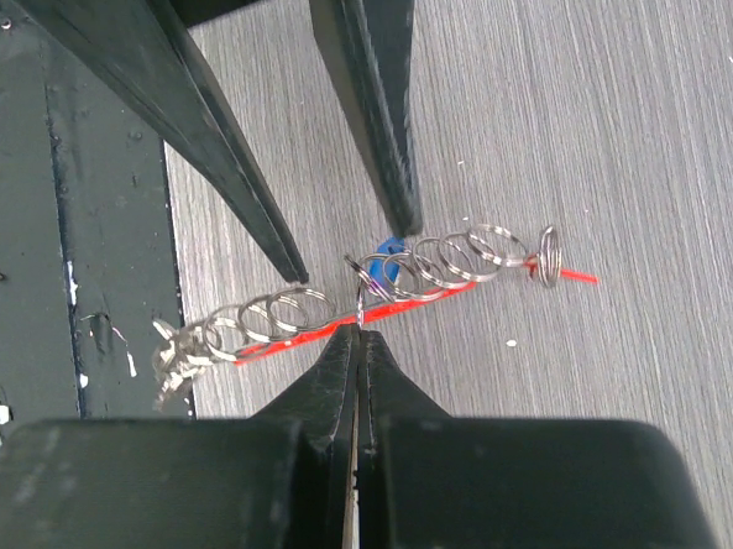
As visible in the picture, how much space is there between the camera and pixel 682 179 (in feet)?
1.015

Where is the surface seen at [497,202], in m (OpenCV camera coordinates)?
(0.080, -0.044, 0.297)

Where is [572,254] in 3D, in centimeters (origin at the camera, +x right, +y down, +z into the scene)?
(12.8, -1.3, 29.9)

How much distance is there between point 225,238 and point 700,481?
32.8 centimetres

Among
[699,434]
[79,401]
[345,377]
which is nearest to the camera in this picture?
[345,377]

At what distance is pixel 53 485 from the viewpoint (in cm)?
3.1

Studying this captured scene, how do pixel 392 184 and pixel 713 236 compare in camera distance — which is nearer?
pixel 392 184

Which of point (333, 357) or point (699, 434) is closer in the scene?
point (333, 357)

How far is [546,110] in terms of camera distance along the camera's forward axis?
0.995ft

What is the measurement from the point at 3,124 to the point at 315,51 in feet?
0.599

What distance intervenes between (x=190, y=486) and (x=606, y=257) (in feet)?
1.035

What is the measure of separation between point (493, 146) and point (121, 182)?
0.222m

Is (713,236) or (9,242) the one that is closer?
(9,242)

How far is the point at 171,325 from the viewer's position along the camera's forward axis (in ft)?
0.898

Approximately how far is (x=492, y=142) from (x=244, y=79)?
0.507 ft

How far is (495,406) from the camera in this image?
289 millimetres

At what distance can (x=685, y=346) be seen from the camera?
0.302 metres

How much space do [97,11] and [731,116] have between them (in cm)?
37.2

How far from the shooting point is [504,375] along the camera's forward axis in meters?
0.291

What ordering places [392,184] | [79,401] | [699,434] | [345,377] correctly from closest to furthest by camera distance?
[345,377]
[392,184]
[79,401]
[699,434]

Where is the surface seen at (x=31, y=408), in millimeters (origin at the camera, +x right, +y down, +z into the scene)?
(-185, 74, 264)

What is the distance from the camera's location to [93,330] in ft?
0.888

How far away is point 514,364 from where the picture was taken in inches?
11.48
